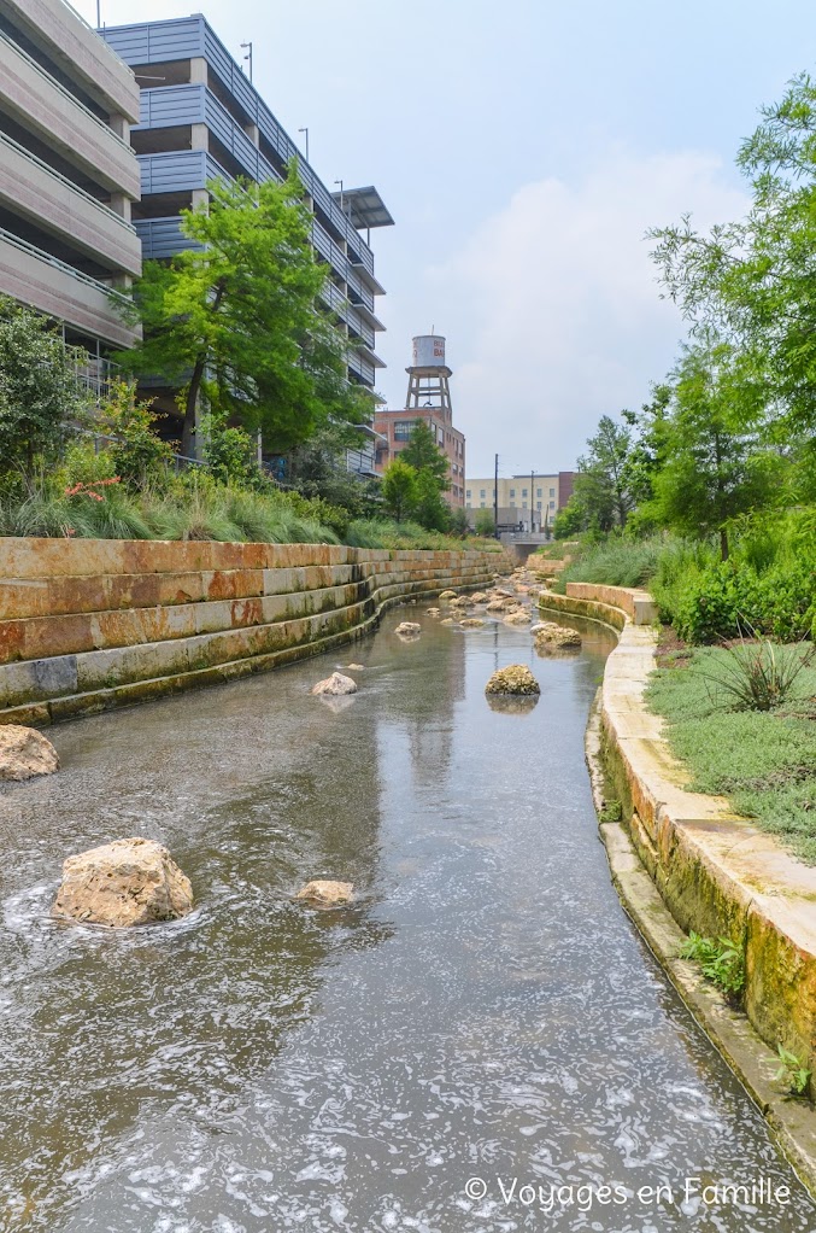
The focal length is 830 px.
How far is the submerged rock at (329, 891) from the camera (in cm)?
359.8
